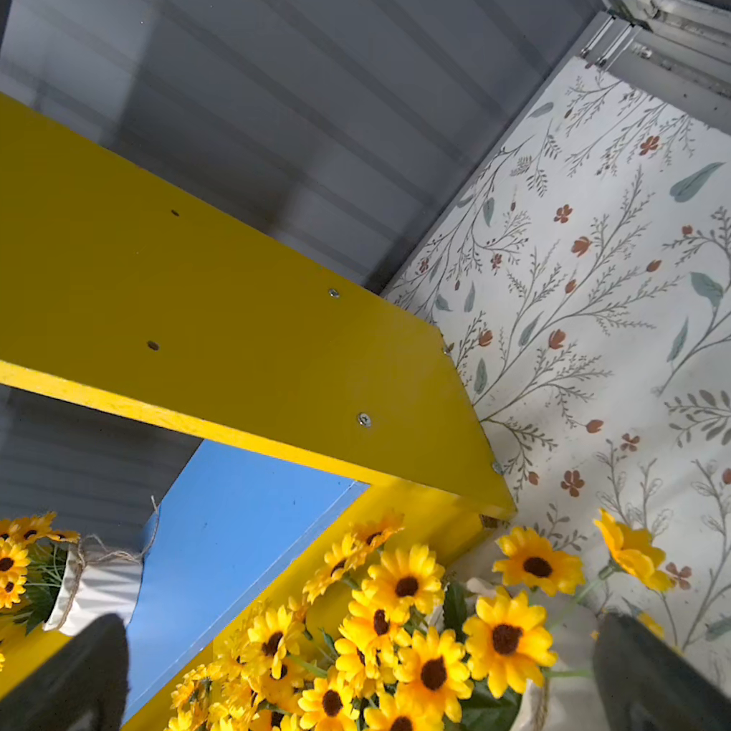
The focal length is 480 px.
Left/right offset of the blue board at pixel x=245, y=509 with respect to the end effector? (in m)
0.107 meters left or so.

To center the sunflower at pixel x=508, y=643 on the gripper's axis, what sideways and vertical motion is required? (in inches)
Shift 2.2 inches right and 3.7 inches down.

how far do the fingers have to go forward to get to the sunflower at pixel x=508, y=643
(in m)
That'd be 0.067 meters.

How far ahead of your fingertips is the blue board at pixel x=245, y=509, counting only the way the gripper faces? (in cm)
That'd be 24.8 centimeters.

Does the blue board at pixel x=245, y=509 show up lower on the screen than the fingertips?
No.

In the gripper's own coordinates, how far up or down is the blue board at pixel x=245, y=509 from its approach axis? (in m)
Move 0.190 meters down.

